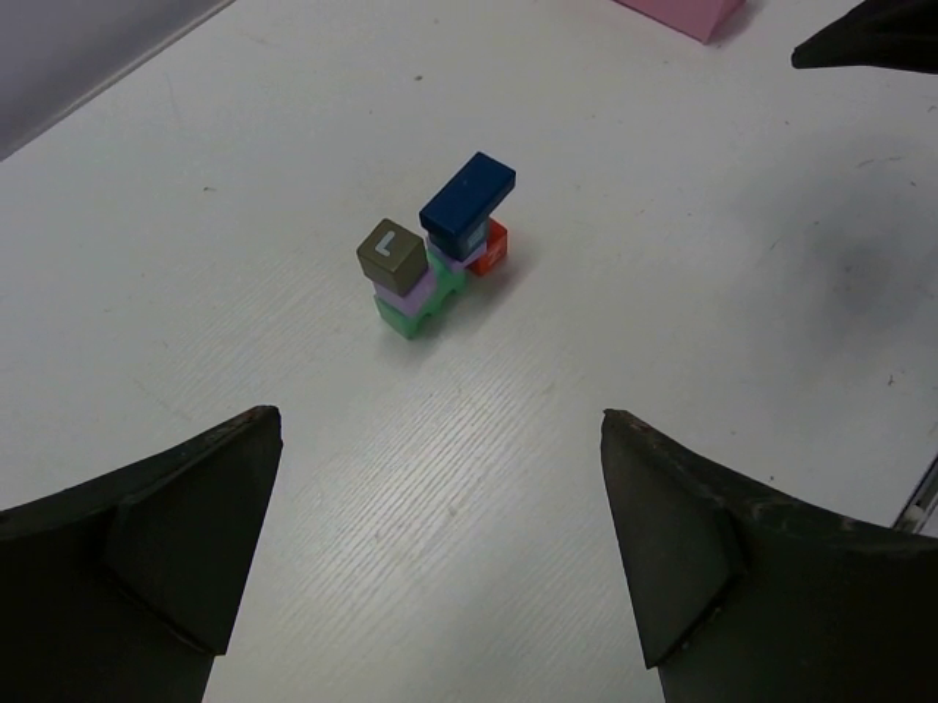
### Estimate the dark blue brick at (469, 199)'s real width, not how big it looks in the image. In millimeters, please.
32

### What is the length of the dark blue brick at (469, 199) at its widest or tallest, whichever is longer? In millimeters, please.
60

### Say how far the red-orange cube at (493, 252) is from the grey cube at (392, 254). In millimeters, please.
102

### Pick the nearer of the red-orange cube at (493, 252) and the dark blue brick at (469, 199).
dark blue brick

